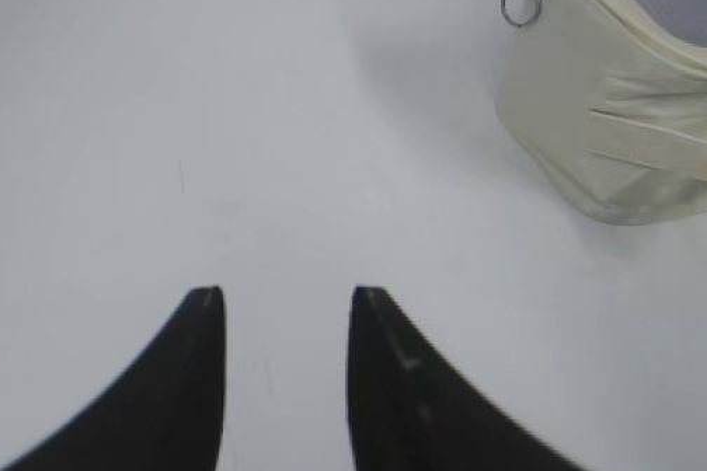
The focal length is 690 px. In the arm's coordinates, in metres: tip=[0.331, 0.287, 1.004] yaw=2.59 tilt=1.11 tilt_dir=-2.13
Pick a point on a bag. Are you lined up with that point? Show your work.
Bag: at (619, 72)
Going straight down, the gripper lands: below the image
Gap right in the image ≈ 0.192 m
Gap up in the image ≈ 0.236 m
Image right, in the arm's axes = (cos(yaw), sin(yaw)) = (cos(2.59), sin(2.59)) = (-0.852, 0.524)
Image up, in the arm's axes = (-sin(yaw), cos(yaw)) = (-0.524, -0.852)
Move = gap right × image right + gap up × image up = 0.192 × (-0.852, 0.524) + 0.236 × (-0.524, -0.852) = (-0.287, -0.100) m
Goal = tip + move = (0.331, 0.287) + (-0.287, -0.100) = (0.044, 0.187) m
Length of the move = √((-0.287)² + (-0.100)²) = 0.304 m
Lined up (within 0.02 m)? 0.304 ≥ 0.02, so no
